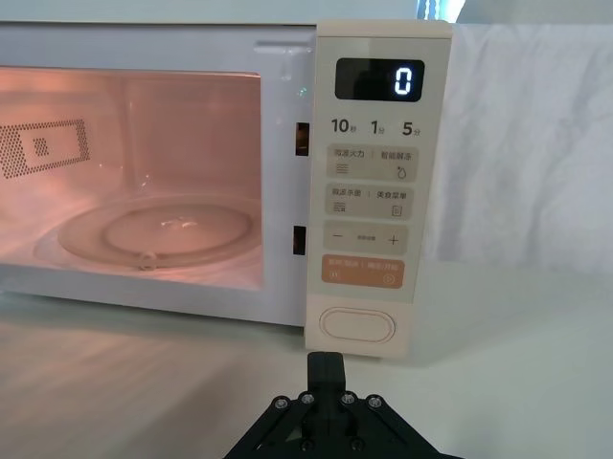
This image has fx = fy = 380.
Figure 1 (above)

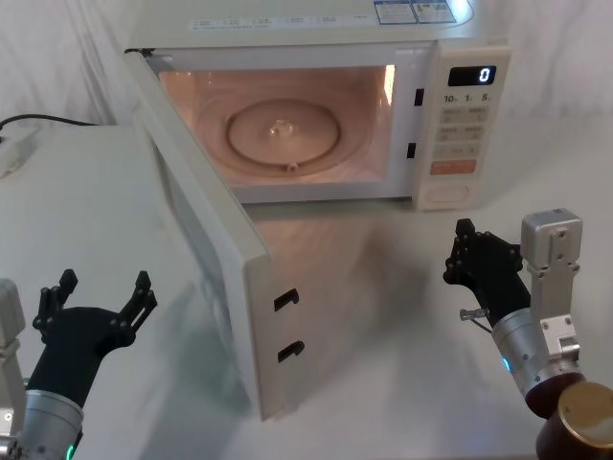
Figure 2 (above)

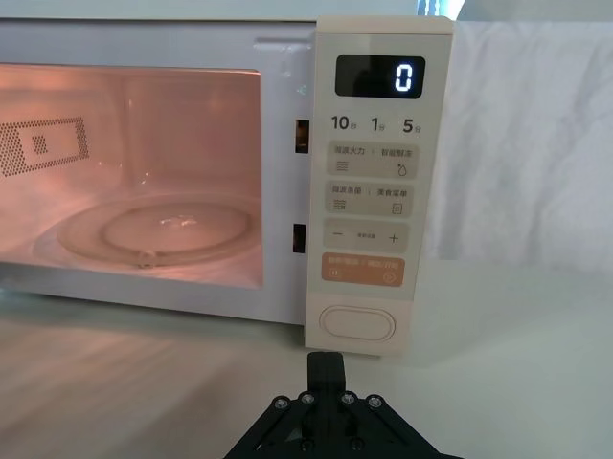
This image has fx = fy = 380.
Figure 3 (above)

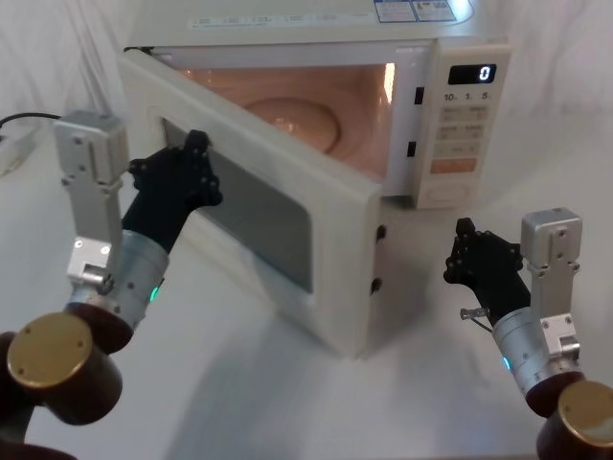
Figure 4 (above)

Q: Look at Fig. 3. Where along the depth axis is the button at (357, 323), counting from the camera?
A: 289mm
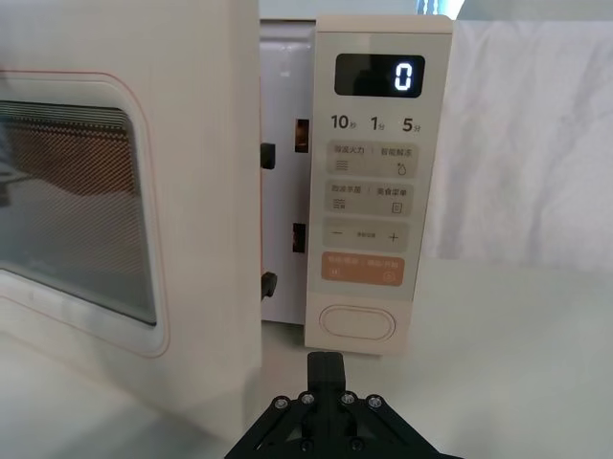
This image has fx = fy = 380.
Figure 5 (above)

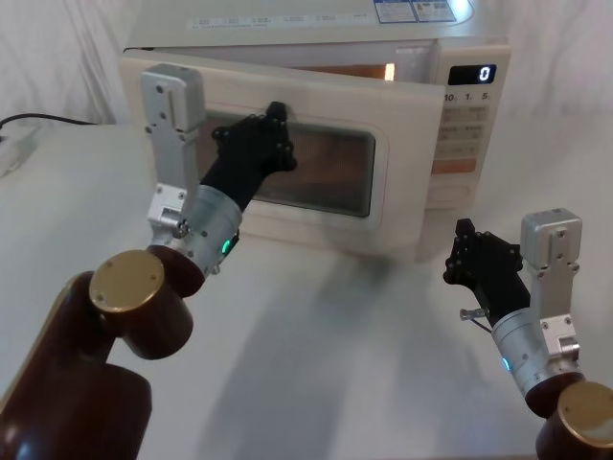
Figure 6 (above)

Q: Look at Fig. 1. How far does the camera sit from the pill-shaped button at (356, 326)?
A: 290mm
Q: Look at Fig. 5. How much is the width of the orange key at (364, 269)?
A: 22mm
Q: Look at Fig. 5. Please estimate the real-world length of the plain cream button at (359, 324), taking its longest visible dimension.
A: 57mm
